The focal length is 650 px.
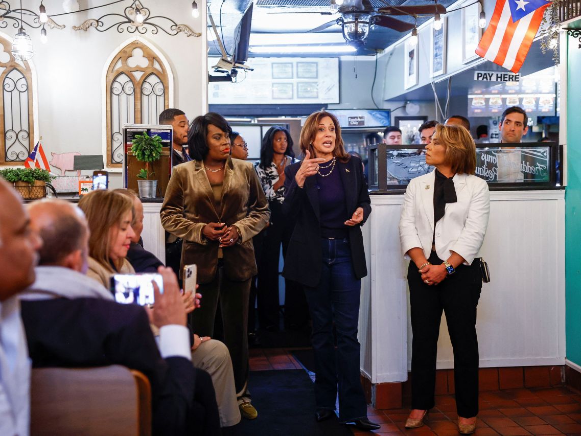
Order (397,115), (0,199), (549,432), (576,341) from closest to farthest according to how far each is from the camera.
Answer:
(0,199), (549,432), (576,341), (397,115)

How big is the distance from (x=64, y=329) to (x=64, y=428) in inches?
8.8

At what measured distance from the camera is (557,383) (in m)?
4.18

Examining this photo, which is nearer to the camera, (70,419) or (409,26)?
(70,419)

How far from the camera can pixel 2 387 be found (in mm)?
1239

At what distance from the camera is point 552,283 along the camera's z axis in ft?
13.6

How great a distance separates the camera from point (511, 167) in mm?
4140

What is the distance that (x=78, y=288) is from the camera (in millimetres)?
1557

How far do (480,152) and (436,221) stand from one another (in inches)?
35.5

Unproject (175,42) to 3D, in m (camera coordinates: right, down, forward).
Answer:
(-1.15, -1.75, 6.48)

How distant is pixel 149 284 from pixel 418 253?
5.99 ft

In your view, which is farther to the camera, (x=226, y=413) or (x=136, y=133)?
(x=136, y=133)

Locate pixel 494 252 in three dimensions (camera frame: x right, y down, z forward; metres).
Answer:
(1.28, 0.22, 4.06)

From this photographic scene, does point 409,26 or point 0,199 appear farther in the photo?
point 409,26

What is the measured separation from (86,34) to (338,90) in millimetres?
5249

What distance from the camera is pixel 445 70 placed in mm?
7596

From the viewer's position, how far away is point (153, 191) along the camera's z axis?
3.89 meters

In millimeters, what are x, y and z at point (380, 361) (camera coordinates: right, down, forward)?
(531, 845, 3838)

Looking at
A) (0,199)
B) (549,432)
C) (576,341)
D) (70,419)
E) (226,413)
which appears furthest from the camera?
(576,341)

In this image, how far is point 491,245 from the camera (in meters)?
4.06

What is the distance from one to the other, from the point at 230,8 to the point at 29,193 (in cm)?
470

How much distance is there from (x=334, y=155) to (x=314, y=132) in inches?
6.5

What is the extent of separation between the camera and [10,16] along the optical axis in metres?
6.25
